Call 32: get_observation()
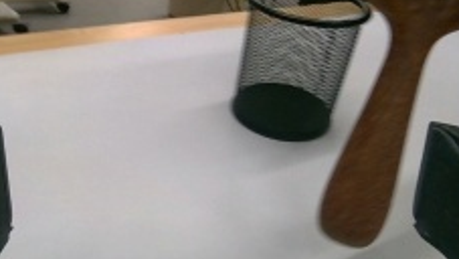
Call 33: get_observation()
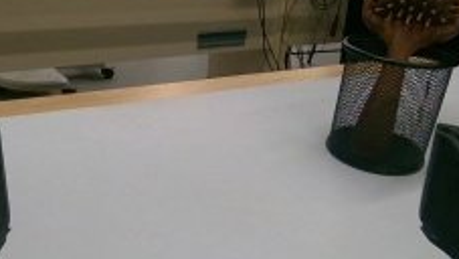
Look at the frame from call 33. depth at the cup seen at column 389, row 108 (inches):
14.4
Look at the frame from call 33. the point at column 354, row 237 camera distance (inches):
12.1
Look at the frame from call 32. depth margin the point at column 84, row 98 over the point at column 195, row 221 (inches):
3.7
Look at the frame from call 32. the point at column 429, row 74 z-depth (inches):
19.3
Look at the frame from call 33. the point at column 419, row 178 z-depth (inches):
15.2
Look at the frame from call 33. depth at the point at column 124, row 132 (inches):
16.2
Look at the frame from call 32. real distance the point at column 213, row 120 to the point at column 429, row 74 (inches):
10.4
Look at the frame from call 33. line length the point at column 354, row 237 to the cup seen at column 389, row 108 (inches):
4.5
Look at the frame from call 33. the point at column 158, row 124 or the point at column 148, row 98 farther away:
point at column 148, row 98
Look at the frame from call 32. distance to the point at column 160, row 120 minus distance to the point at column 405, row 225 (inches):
2.2
